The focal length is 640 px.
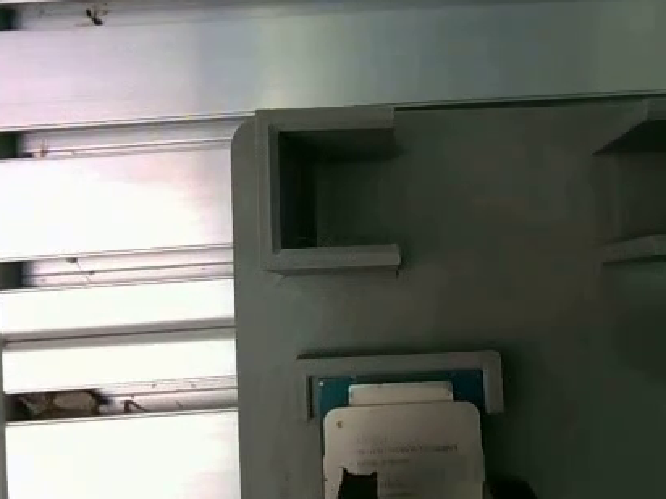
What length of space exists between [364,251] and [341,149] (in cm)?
3.8

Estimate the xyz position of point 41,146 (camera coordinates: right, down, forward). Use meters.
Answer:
(-0.089, -0.032, 0.206)

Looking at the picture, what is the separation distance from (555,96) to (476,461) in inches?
4.39

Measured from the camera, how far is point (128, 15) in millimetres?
206

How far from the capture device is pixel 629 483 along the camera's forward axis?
0.181m

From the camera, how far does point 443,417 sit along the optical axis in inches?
6.72

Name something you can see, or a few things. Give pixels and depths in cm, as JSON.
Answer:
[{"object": "cpu", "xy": [400, 467], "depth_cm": 17.0}]

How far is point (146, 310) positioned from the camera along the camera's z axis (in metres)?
0.199

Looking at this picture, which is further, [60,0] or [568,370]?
[60,0]

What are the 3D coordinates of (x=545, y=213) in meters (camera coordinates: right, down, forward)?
(0.063, -0.011, 0.186)

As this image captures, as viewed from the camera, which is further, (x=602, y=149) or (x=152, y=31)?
(x=152, y=31)

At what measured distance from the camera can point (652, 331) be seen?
0.182 meters

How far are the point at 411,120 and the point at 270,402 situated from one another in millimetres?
93

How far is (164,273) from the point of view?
0.658 ft

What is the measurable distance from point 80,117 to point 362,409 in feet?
0.404

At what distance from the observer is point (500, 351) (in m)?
0.185

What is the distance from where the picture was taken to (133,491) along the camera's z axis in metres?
0.197
